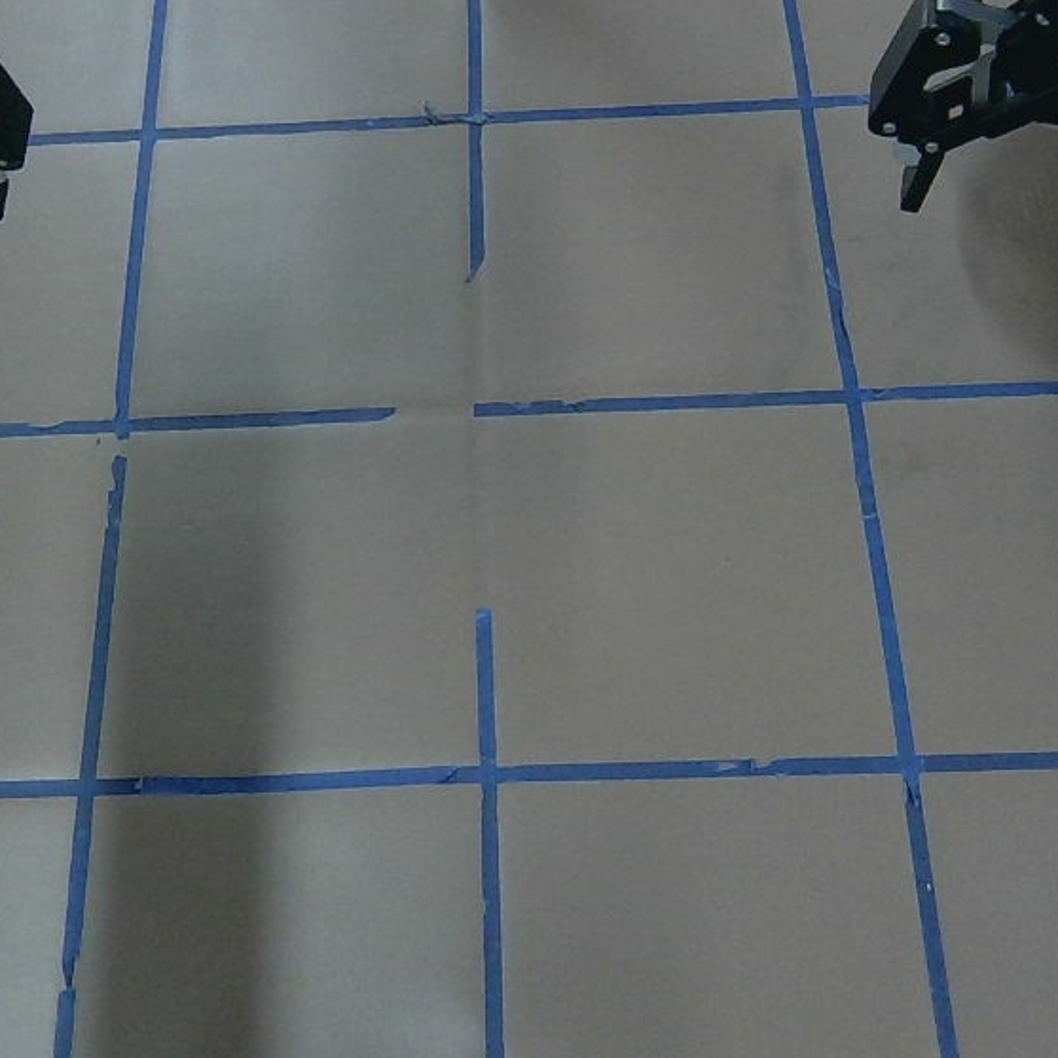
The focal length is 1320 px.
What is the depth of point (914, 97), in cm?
49.6
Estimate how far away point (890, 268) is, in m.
0.91
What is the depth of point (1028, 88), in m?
0.48
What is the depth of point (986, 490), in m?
0.84
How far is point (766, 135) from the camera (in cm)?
95.9
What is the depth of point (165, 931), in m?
0.76
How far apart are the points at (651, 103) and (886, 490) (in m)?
0.34
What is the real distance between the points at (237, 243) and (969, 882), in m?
0.62
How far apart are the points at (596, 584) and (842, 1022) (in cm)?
27.8
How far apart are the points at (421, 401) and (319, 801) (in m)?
0.27
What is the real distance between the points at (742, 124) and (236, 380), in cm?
41.0
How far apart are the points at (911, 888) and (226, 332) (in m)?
0.56
